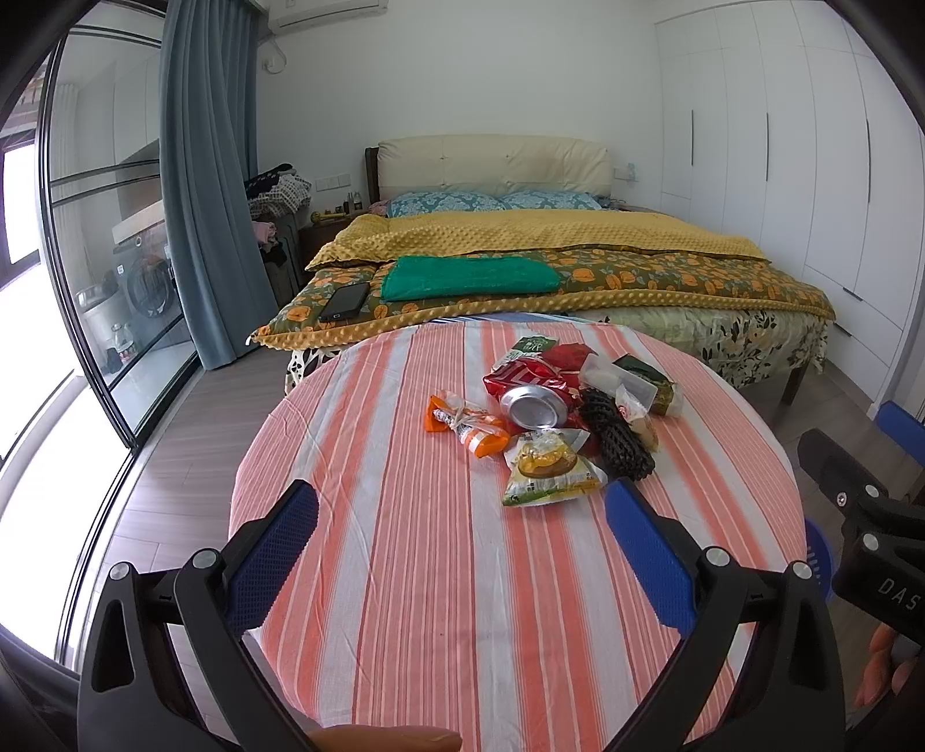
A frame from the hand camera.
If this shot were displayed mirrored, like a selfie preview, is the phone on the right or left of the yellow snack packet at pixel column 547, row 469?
right
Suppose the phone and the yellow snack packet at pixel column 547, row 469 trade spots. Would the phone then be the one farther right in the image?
yes
